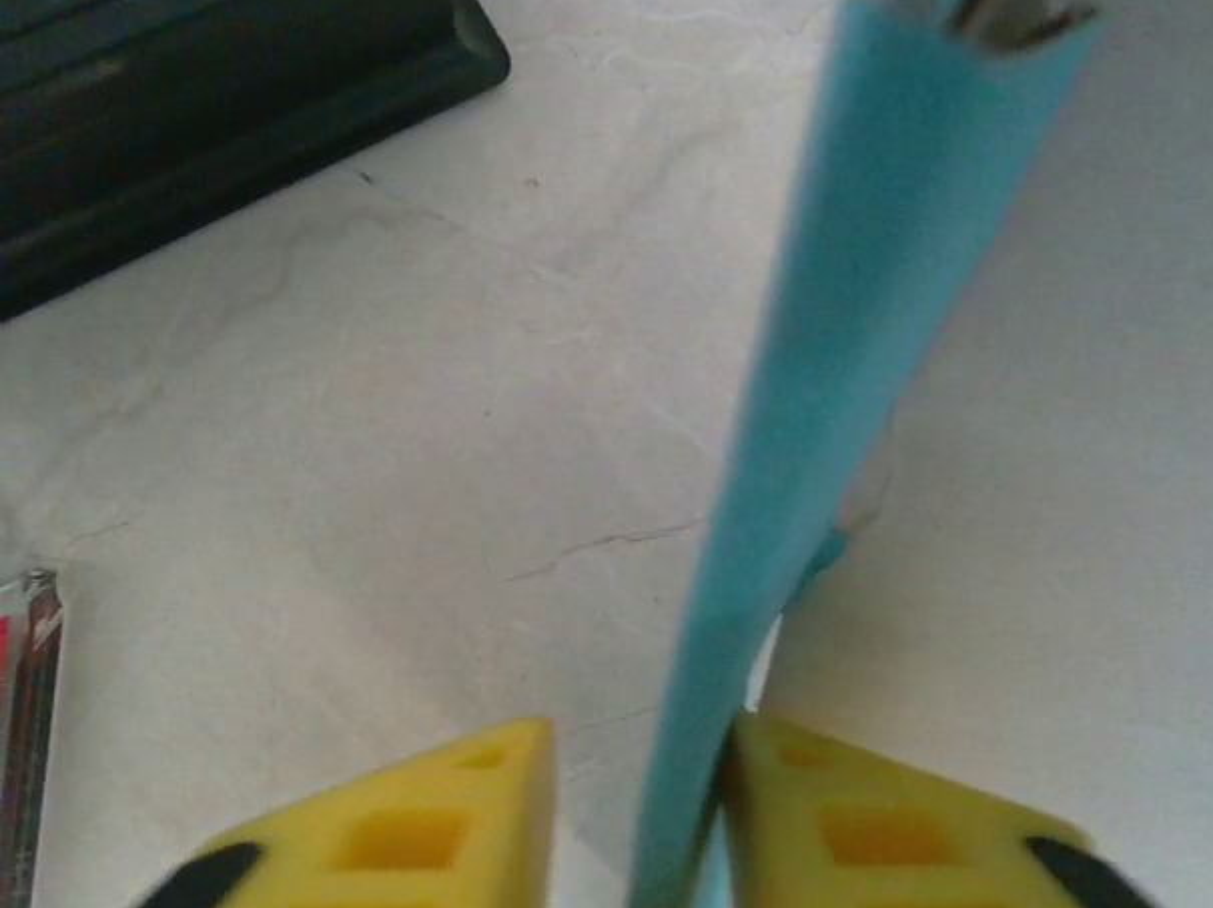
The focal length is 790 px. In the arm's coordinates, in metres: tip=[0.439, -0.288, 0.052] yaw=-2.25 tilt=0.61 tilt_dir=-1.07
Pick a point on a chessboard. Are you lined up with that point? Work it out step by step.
Chessboard: pixel (201, 101)
Where the gripper would land, going straight down: (586, 712)
Offset right in the picture ≈ -0.051 m
Offset up in the picture ≈ 0.078 m
Picture right, in the arm's axes = (cos(yaw), sin(yaw)) = (cos(-2.25), sin(-2.25)) = (-0.628, -0.778)
Picture up, in the arm's axes = (-sin(yaw), cos(yaw)) = (0.778, -0.628)
Move = offset right × picture right + offset up × picture up = -0.051 × (-0.628, -0.778) + 0.078 × (0.778, -0.628) = (0.093, -0.009) m
Goal = tip + move = (0.439, -0.288) + (0.093, -0.009) = (0.532, -0.297) m
Length of the move = √(0.093² + (-0.009)²) = 0.093 m
Lined up (within 0.02 m)? 0.093 ≥ 0.02, so no
